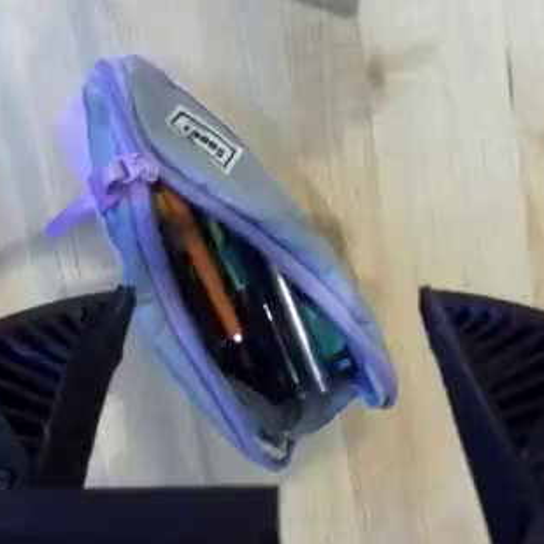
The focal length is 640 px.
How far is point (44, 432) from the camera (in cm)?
12.4
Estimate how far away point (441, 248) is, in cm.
39.8
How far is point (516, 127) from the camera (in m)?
0.396
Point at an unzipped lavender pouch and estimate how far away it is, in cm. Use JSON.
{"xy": [150, 102], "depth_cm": 29.4}
